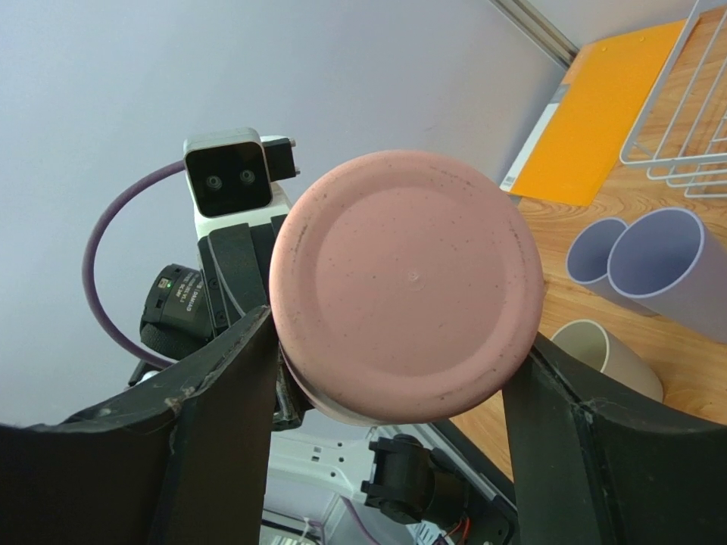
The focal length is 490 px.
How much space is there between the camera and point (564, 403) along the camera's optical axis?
0.08m

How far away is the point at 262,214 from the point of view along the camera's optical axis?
28.4 centimetres

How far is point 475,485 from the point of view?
0.62m

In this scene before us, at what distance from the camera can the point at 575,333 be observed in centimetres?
47.7

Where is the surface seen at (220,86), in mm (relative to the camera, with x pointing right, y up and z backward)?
(-220, 289, -769)

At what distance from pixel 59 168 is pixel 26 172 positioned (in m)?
0.04

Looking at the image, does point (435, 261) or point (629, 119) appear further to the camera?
point (629, 119)

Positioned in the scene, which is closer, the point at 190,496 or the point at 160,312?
the point at 190,496

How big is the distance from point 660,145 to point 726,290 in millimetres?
288

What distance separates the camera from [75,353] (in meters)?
0.77

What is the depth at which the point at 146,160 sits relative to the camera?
2.481 ft

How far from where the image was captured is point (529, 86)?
3.040 feet

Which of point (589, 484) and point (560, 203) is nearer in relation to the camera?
point (589, 484)

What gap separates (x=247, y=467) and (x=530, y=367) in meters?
0.07

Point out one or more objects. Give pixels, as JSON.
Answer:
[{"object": "lavender cup", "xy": [597, 259]}, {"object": "beige cup", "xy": [600, 347]}]

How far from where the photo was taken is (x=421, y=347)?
98mm

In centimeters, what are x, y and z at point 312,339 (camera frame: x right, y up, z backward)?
(-1.0, -1.3, -9.9)

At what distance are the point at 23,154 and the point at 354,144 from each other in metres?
0.48
